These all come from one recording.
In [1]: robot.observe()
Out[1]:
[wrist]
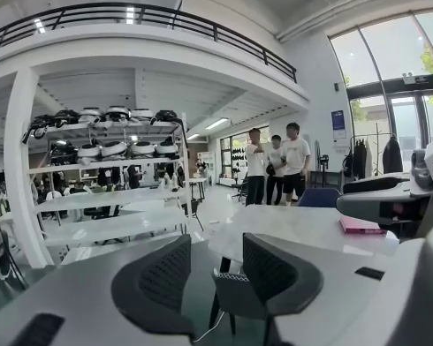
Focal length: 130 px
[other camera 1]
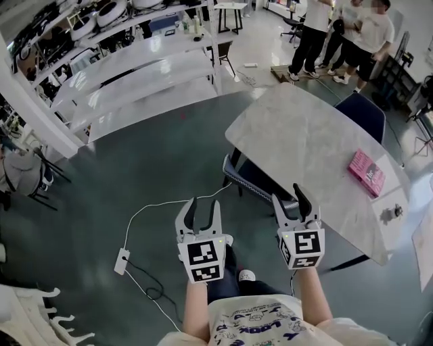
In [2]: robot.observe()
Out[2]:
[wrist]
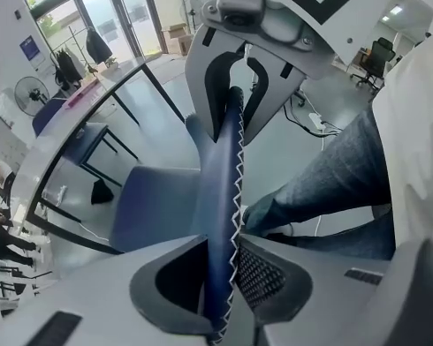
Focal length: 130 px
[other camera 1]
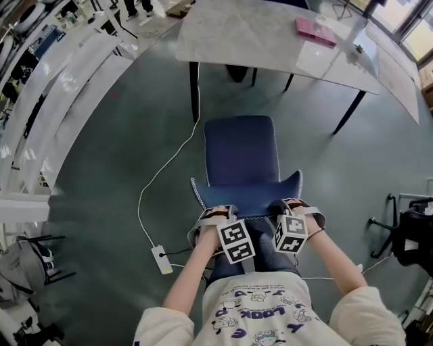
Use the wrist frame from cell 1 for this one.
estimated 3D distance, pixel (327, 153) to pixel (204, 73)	346 centimeters.
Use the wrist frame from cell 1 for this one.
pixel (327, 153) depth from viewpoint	290 centimeters.
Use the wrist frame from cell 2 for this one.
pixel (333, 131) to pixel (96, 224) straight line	257 centimeters.
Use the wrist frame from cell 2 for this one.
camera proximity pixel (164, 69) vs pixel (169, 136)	Pixel (169, 136).
